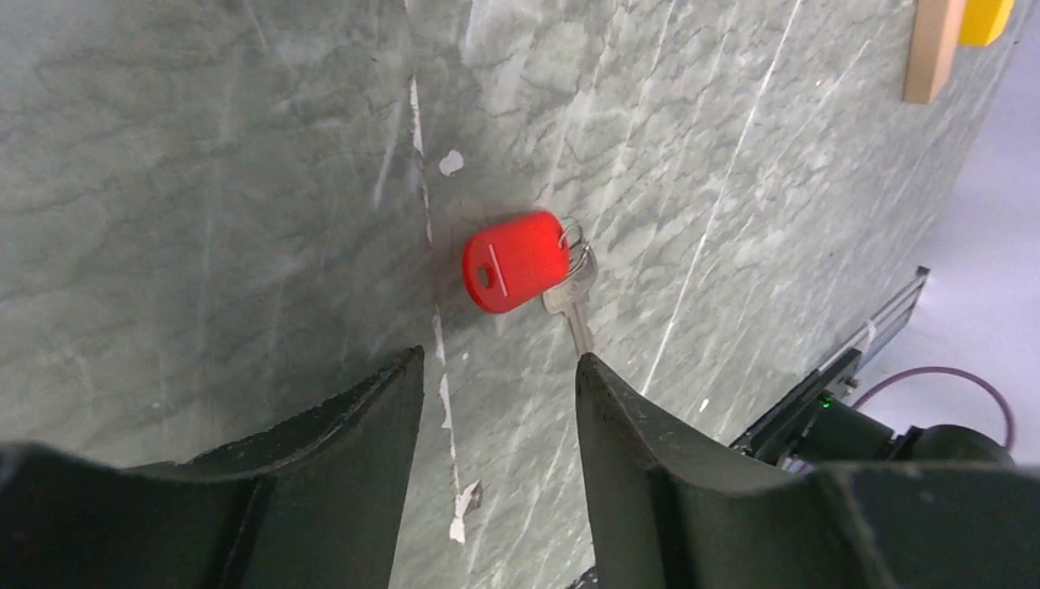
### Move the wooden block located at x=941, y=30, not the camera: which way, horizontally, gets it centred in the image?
left

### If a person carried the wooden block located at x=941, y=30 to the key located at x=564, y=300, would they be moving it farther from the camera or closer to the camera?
closer

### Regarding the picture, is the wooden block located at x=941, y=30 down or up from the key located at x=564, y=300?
up

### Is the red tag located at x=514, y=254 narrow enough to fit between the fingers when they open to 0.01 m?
no

